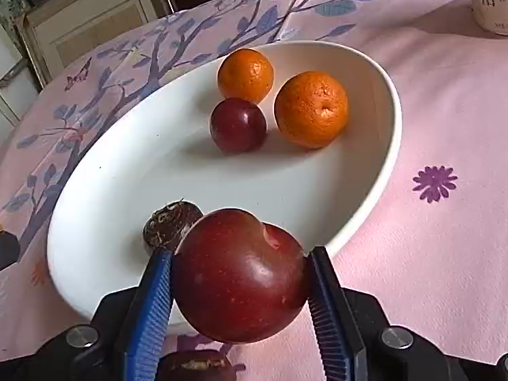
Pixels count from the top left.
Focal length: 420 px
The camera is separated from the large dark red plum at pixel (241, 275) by 10.6 centimeters.
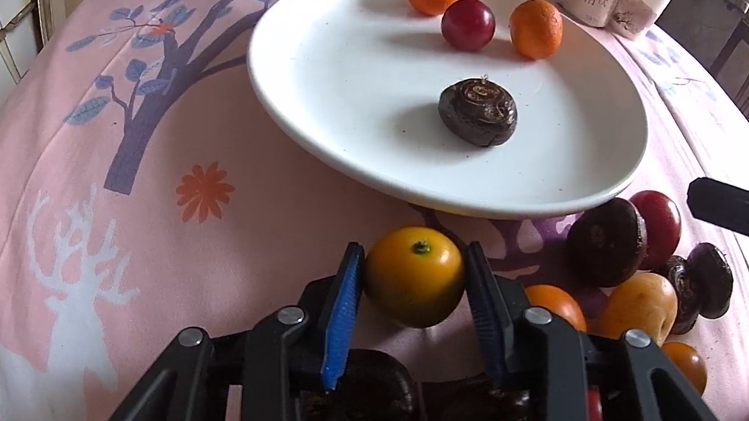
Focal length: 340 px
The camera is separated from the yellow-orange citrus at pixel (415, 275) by 10.1 centimeters.
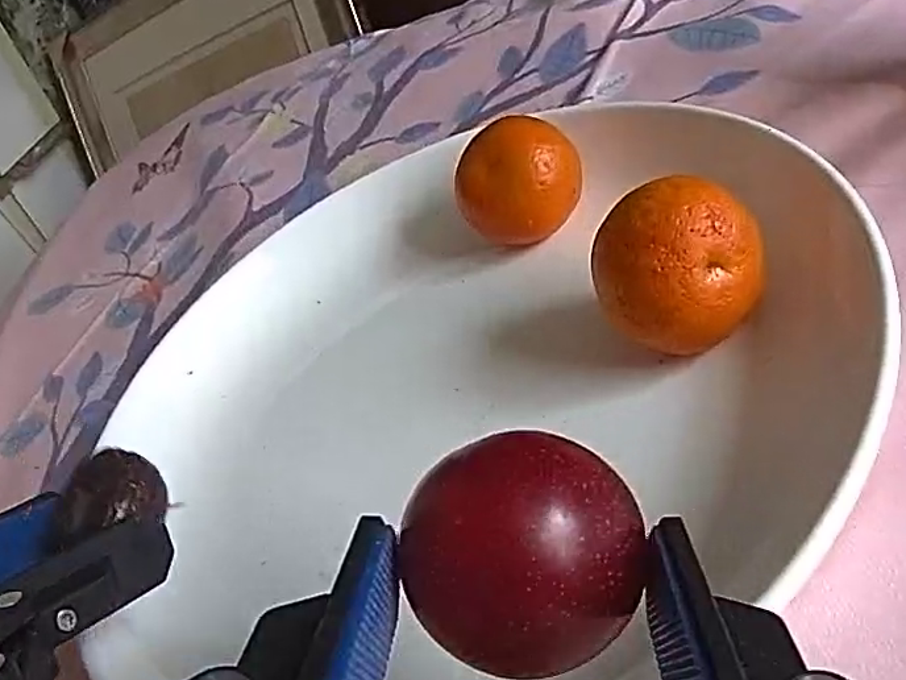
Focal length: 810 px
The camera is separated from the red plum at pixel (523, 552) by 11.6 centimeters.
